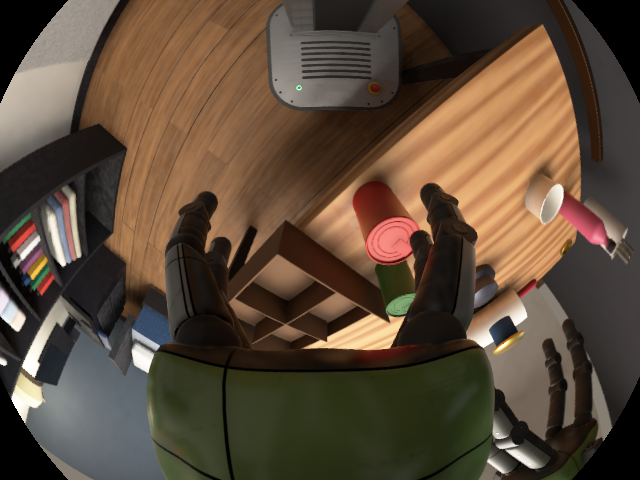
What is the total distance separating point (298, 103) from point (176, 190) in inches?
35.44

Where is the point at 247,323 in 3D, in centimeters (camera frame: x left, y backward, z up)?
(17.8, -46.7, -20.5)

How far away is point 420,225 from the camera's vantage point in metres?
0.31

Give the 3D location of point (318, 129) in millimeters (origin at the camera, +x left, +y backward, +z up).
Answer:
(7, -873, 508)

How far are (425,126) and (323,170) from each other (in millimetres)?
805

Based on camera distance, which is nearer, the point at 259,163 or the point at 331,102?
the point at 331,102

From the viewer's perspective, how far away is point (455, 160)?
0.25m

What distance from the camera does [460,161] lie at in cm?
24.6

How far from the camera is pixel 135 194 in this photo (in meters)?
1.00

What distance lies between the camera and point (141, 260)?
135.2 cm

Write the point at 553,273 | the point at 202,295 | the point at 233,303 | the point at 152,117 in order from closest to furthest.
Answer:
the point at 202,295, the point at 233,303, the point at 152,117, the point at 553,273

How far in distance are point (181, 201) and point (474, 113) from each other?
1.36 metres

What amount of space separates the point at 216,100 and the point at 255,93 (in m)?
0.20

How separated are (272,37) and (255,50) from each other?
0.28 m

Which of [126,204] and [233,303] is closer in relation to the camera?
[233,303]

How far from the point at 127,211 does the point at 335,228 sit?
1.64 m

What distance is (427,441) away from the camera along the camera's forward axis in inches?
0.70

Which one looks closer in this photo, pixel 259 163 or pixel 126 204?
pixel 259 163

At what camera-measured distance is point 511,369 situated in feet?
4.48

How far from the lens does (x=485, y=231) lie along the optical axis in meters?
0.32

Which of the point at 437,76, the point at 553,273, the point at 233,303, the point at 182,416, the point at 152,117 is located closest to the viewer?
the point at 182,416

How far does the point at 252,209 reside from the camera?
3.655 feet

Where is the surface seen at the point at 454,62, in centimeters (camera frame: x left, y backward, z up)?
(-35.9, -33.2, 47.4)
